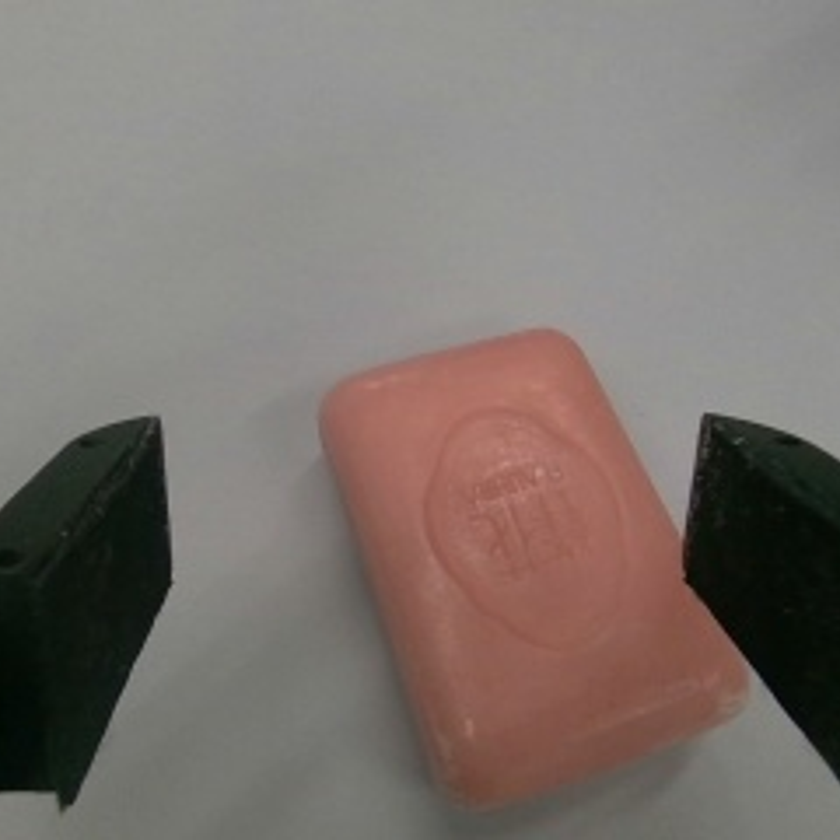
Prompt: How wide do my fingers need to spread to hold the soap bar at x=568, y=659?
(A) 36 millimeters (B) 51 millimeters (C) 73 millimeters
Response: B

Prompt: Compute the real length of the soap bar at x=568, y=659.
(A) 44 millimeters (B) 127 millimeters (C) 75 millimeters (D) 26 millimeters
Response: C

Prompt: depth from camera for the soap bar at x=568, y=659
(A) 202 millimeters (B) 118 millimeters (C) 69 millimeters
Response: B

